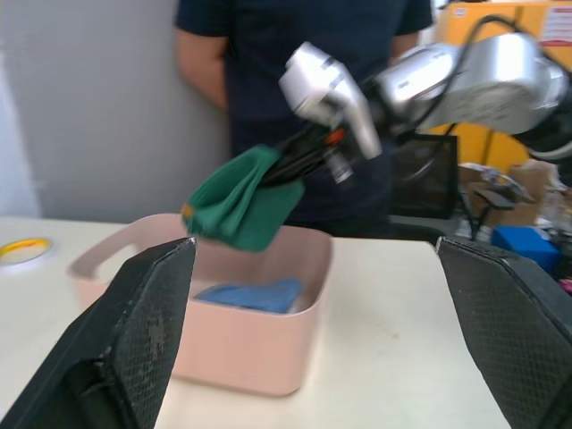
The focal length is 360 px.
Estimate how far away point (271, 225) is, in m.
0.344
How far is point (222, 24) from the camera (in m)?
0.570
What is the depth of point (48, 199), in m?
0.808
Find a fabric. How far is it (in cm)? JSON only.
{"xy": [239, 214], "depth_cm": 31.2}
